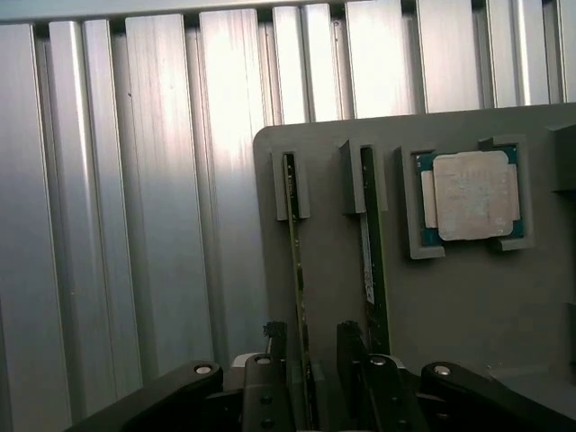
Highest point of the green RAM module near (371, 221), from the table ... 0.034 m
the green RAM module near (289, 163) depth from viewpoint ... 0.166 m
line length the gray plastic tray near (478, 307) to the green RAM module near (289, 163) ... 0.127 m
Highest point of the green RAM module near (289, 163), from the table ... 0.032 m
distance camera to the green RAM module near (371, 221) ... 0.167 m
